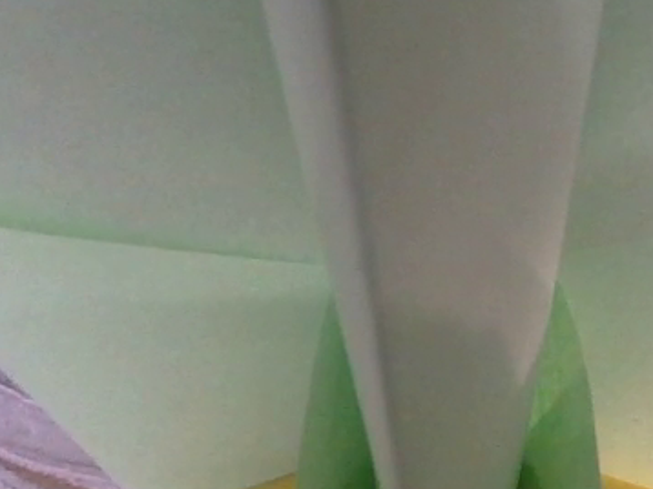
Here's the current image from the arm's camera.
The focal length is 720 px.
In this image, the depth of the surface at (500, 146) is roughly 0.074 m.
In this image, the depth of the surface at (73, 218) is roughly 0.086 m.
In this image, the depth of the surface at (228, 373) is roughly 0.090 m.
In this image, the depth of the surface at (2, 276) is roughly 0.090 m.
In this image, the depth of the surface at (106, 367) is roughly 0.092 m.
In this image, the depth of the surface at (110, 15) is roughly 0.078 m.
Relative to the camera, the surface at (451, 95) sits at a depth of 0.073 m.
